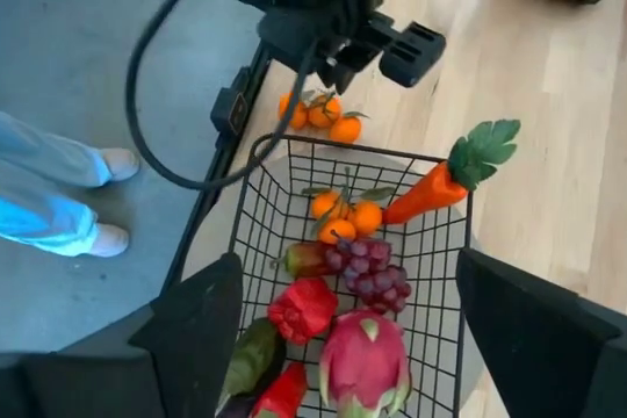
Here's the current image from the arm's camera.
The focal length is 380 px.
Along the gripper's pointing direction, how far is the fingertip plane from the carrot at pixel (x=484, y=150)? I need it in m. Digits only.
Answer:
0.234
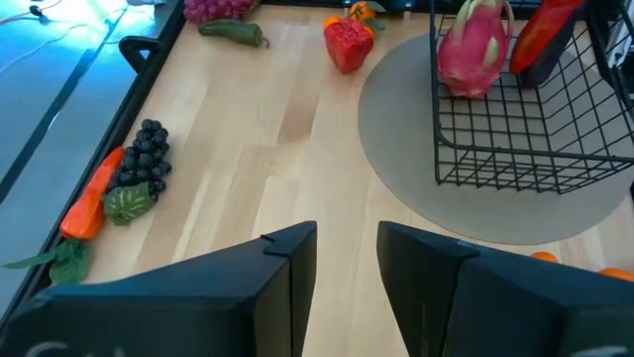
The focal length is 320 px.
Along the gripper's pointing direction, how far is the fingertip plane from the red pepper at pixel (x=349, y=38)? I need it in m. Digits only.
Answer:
0.421
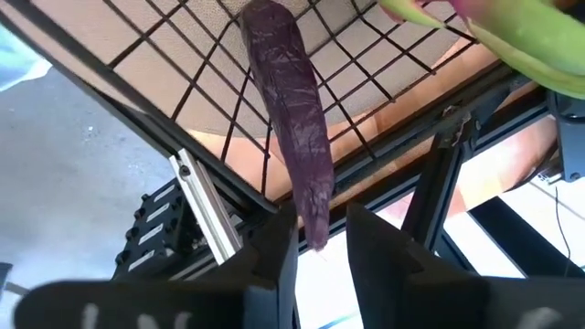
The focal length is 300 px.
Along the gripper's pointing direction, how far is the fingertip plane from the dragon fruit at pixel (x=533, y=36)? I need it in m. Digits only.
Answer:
0.018
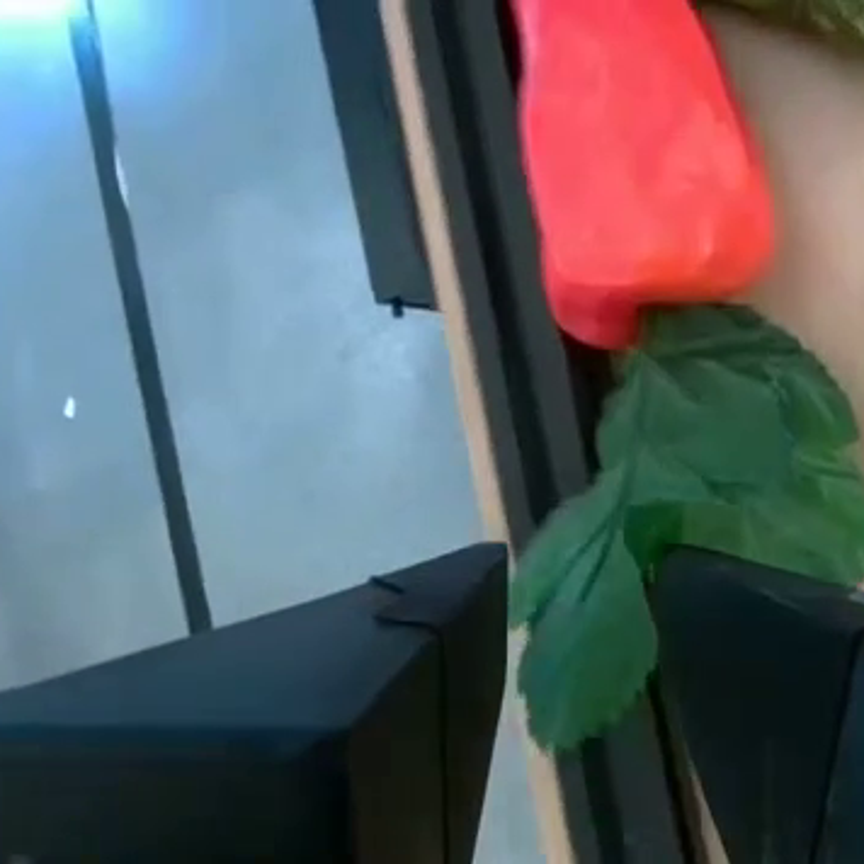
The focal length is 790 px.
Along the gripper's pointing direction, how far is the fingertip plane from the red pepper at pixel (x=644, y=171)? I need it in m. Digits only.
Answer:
0.027
